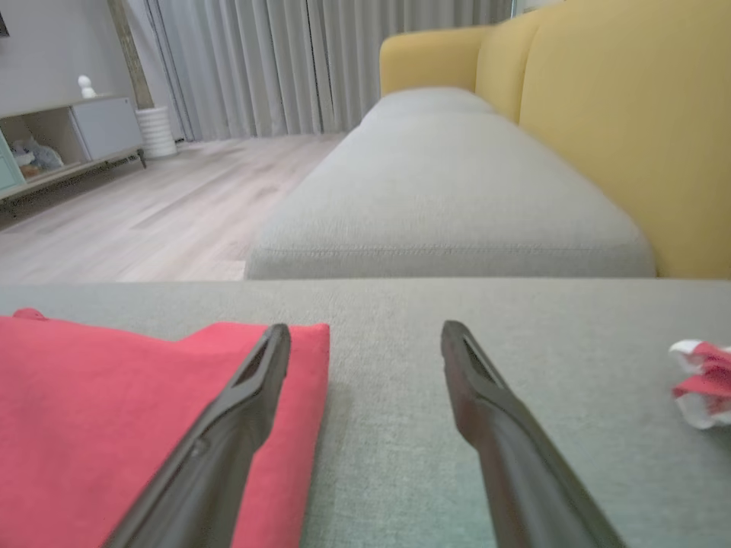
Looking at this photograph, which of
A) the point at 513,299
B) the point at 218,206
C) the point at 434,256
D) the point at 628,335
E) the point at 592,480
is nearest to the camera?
the point at 592,480

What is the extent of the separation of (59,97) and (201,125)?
128.4 cm

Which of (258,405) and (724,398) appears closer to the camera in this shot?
(258,405)

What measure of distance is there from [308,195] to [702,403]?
0.56m

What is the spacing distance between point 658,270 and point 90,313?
0.65 m

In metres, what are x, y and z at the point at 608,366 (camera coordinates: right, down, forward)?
(0.141, 0.054, 0.214)

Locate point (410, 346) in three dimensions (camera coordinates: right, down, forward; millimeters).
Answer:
(29, 47, 239)

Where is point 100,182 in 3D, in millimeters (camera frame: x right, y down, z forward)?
(-1757, -608, 2477)

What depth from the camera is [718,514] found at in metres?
0.14

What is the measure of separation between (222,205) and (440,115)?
1.10 meters

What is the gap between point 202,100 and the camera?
3484 mm

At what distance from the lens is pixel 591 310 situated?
0.28 meters

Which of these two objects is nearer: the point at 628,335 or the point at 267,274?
the point at 628,335

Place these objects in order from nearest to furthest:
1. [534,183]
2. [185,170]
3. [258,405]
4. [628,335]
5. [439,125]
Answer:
[258,405] < [628,335] < [534,183] < [439,125] < [185,170]

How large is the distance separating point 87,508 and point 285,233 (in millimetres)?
436

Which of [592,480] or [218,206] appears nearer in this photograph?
[592,480]

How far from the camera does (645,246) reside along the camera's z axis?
475 millimetres

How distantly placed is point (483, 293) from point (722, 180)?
0.33 metres

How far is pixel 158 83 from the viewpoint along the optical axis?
3284 millimetres

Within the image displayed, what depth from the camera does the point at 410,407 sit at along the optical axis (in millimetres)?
192

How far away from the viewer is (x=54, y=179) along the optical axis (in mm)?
2056

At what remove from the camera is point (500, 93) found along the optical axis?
1564mm

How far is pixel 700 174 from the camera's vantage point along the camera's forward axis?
440 millimetres
